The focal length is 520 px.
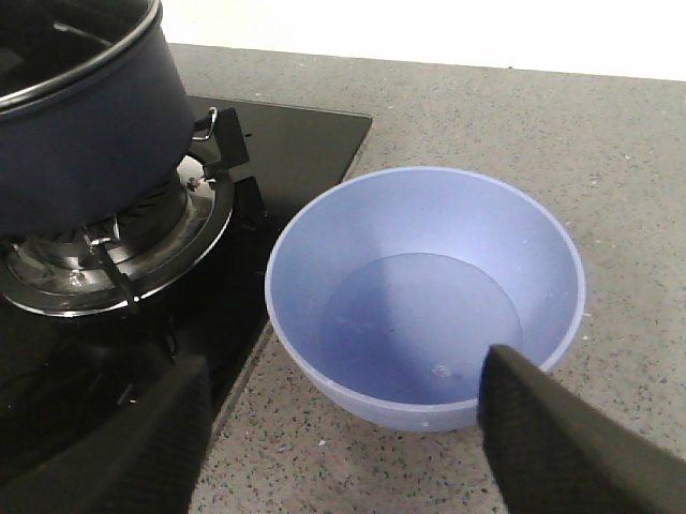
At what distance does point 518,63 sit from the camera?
49.7 cm

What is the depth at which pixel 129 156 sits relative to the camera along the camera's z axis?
28.0cm

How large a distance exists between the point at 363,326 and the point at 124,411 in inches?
8.82

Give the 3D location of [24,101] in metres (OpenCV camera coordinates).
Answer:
(-0.140, -0.063, 0.229)

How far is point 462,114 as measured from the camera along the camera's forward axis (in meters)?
0.455

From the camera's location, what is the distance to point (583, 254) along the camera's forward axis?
338 mm

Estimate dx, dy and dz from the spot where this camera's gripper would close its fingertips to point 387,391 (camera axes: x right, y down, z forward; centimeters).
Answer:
(2.1, 4.6, 16.3)

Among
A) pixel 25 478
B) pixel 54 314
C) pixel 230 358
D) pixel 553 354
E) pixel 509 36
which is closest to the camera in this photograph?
pixel 25 478

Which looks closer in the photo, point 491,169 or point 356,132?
point 491,169

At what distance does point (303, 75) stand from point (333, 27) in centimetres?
5.8

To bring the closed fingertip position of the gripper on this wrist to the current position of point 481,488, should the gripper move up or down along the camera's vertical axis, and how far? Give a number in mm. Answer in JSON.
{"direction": "down", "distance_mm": 83}

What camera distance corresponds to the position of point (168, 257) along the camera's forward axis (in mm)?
354

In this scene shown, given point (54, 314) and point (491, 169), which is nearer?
point (54, 314)

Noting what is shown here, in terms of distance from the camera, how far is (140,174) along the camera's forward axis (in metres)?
0.289

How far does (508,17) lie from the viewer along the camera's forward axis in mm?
469

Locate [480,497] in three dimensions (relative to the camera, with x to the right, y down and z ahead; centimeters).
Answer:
(6.2, 11.8, 24.7)

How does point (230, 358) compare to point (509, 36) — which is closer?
point (230, 358)

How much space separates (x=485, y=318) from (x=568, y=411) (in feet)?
0.719

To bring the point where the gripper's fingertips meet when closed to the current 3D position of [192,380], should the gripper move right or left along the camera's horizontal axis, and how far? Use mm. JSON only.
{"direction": "left", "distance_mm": 30}

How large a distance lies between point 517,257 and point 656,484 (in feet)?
0.765

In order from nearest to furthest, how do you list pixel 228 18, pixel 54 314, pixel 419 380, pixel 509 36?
pixel 419 380
pixel 54 314
pixel 509 36
pixel 228 18

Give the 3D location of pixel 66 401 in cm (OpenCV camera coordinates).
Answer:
(-15.7, 8.7, 29.7)

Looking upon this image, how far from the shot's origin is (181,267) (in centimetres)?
34.9

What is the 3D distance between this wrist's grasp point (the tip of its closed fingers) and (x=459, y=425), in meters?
0.120

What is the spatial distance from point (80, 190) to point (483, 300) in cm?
22.6

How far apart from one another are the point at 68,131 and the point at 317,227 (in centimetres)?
13.1

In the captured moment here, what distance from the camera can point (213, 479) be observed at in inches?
10.47
